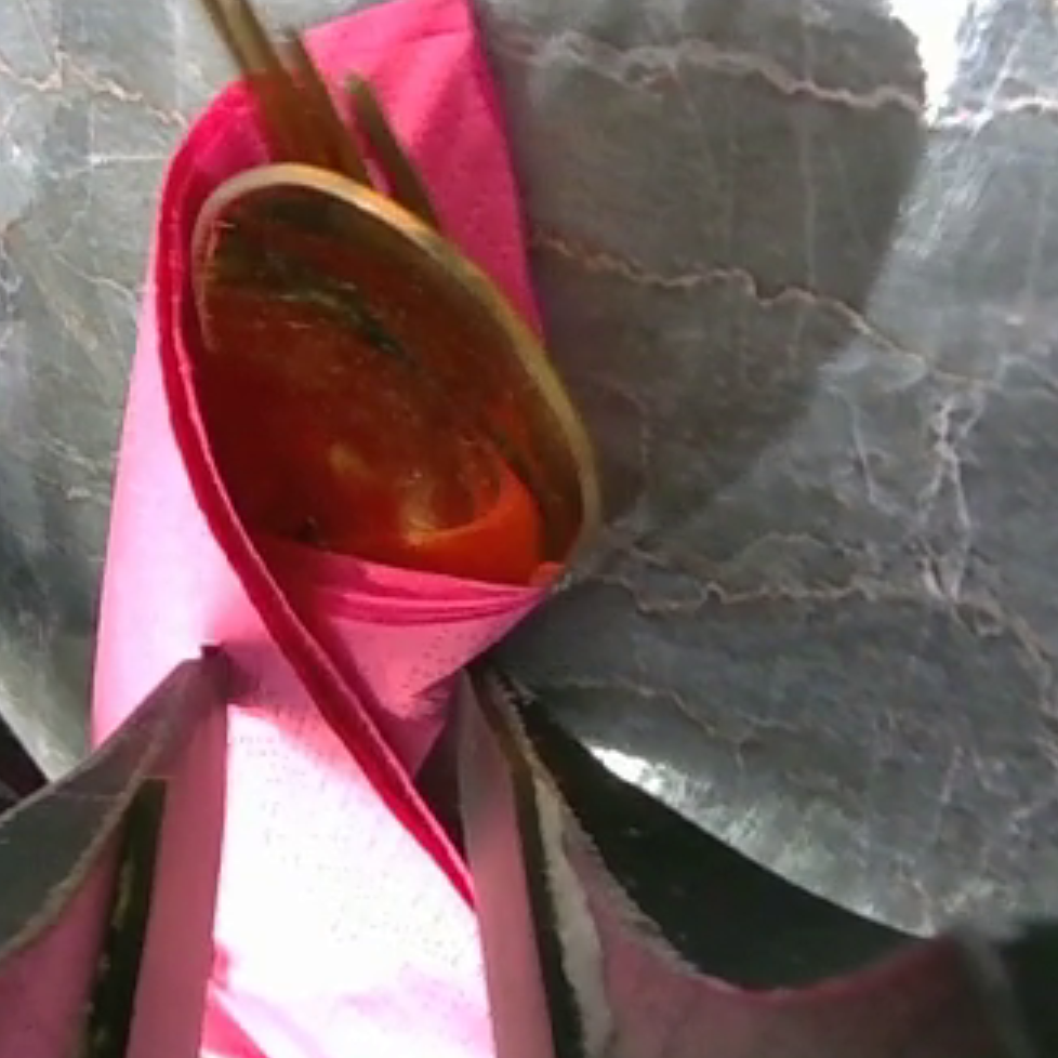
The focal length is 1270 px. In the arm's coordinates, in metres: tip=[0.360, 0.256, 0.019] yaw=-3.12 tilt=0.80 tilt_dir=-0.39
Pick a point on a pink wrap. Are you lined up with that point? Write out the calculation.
Pink wrap: at (345, 971)
Spot straight below the gripper: (348, 689)
Error right in the picture ≈ -0.004 m
Error up in the picture ≈ -0.060 m
Picture right, in the arm's axes = (cos(yaw), sin(yaw)) = (cos(-3.12), sin(-3.12)) = (-1.000, -0.022)
Picture up, in the arm's axes = (-sin(yaw), cos(yaw)) = (0.022, -1.000)
Move = error right * picture right + error up * picture up = -0.004 * (-1.000, -0.022) + (-0.060) * (0.022, -1.000) = (0.003, 0.060) m
New position = tip + move = (0.360, 0.256) + (0.003, 0.060) = (0.363, 0.316) m
Length of the move = sqrt(0.003^2 + 0.060^2) = 0.060 m
Lined up (within 0.02 m)? 0.060 >= 0.02, so no
